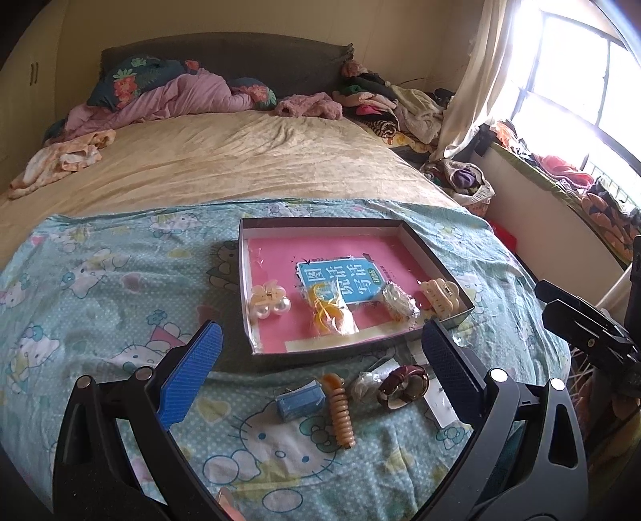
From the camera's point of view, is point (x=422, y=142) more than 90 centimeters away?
Yep.
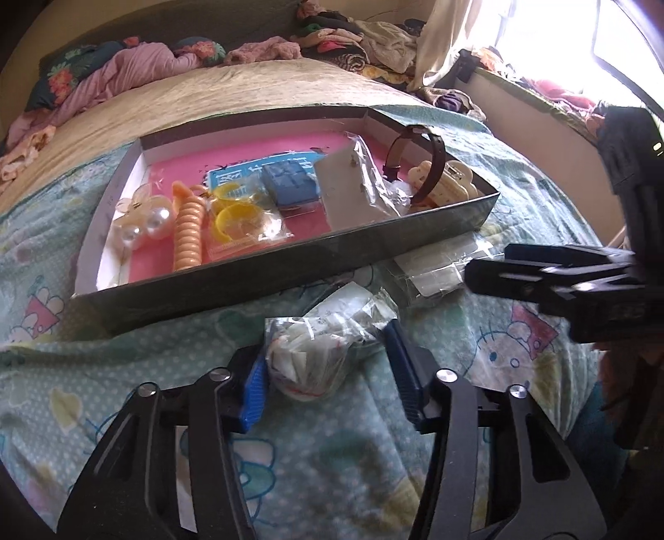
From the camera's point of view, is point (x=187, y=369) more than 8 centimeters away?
Yep.
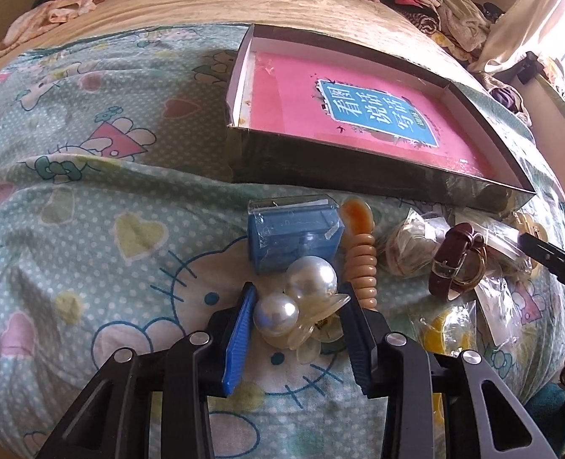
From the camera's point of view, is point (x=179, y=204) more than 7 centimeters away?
Yep.
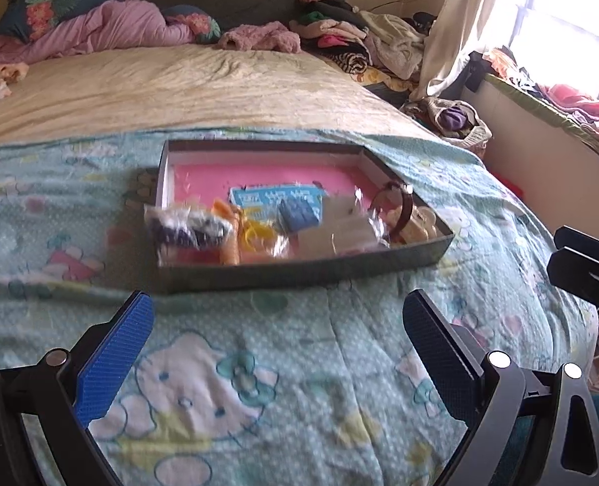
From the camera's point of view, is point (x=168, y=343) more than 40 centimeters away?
Nope.
